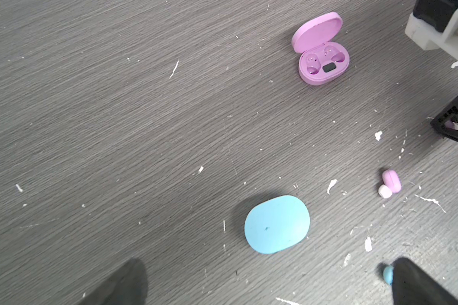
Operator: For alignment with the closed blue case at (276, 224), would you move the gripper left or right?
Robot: right
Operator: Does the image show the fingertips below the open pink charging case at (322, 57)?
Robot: yes
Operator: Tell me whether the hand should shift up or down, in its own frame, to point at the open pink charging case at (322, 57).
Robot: up
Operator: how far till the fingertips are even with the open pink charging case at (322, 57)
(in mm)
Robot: 226 mm
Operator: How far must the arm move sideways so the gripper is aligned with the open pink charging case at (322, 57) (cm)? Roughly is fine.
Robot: 7 cm right
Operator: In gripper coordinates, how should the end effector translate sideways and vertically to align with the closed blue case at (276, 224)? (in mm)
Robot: 11 mm right / 80 mm down
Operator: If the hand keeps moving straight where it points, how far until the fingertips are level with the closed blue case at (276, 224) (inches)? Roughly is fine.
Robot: 4 in
